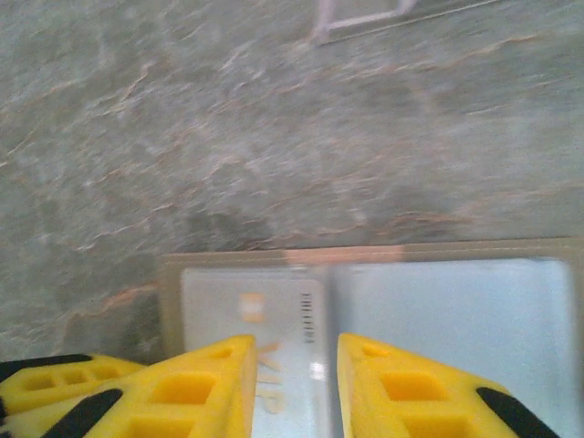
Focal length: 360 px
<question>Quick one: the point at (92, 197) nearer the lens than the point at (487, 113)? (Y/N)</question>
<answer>N.</answer>
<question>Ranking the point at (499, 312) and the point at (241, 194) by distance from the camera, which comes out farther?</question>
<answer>point at (241, 194)</answer>
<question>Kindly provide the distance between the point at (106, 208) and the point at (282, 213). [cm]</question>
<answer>8.9</answer>
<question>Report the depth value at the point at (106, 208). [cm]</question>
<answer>16.8</answer>
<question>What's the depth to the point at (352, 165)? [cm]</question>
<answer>13.4</answer>
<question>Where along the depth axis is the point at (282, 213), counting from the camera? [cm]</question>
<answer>14.2</answer>
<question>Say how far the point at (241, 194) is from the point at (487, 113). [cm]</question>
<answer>9.6</answer>
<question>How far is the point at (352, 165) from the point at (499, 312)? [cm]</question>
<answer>7.1</answer>
